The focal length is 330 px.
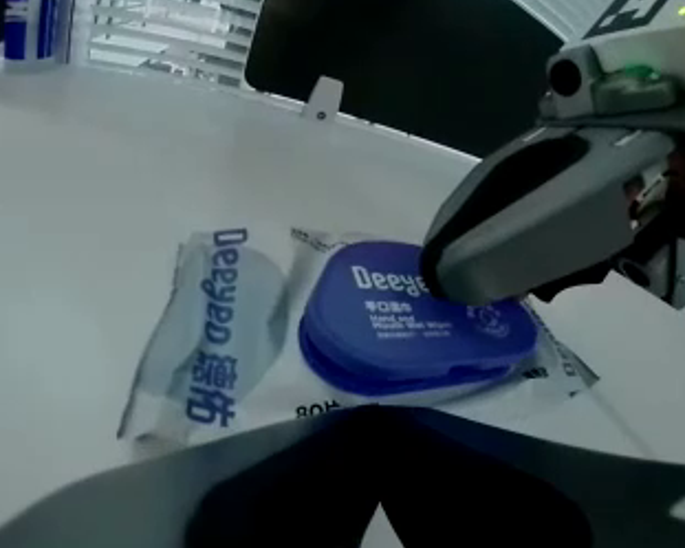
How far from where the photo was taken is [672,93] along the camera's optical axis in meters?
0.080

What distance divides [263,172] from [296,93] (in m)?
0.193

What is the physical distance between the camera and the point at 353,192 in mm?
274

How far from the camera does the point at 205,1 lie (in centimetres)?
31.2

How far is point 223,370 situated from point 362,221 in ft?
0.526

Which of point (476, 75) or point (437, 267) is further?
point (476, 75)

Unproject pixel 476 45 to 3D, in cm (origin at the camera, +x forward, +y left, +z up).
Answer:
(36.9, -17.8, 31.3)

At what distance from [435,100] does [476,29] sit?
11.4 cm

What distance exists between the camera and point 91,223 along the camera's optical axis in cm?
15.1

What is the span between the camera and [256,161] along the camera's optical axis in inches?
10.22

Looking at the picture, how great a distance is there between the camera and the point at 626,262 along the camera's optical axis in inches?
5.07

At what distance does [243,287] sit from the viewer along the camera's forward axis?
135mm

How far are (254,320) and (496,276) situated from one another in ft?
0.298

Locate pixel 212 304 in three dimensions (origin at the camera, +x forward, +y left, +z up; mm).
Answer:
(127, 51, -12)

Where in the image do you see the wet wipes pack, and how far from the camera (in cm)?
(214, 331), 12.0 cm

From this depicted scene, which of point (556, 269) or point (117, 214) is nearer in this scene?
point (556, 269)

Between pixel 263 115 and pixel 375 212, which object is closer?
pixel 375 212

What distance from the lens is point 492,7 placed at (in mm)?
333
